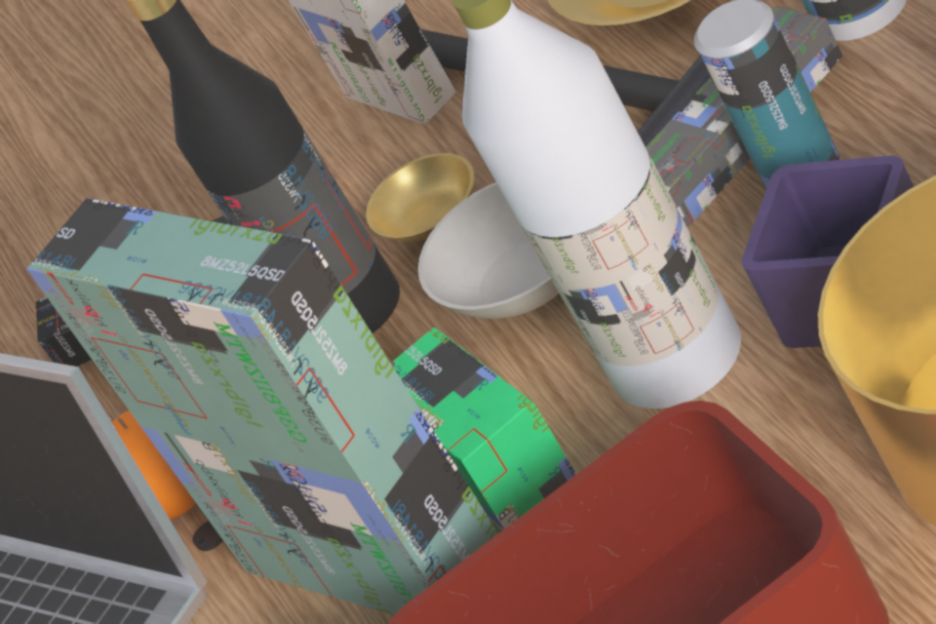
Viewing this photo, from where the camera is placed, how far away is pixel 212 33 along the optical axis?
2.405 m

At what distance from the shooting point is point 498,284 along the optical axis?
6.641 feet

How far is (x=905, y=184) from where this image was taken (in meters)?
1.833

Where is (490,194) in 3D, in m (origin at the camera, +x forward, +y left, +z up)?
(2.045, -0.016, 0.080)

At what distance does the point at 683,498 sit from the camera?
1770 mm

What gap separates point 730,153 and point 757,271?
0.630 ft

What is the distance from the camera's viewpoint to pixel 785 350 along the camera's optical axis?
186.7 centimetres

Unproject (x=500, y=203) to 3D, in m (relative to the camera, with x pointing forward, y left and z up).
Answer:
(2.046, -0.022, 0.074)

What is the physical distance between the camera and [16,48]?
2.518 metres

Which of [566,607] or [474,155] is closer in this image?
[566,607]

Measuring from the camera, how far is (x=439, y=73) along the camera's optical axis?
2190mm

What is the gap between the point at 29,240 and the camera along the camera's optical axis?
7.570 ft

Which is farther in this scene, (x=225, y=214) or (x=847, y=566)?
(x=225, y=214)

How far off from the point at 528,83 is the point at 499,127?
3.2cm

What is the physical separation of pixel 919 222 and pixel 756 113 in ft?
0.622

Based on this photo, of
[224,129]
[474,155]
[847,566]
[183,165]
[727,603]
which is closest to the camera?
[847,566]

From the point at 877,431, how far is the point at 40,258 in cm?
49.4
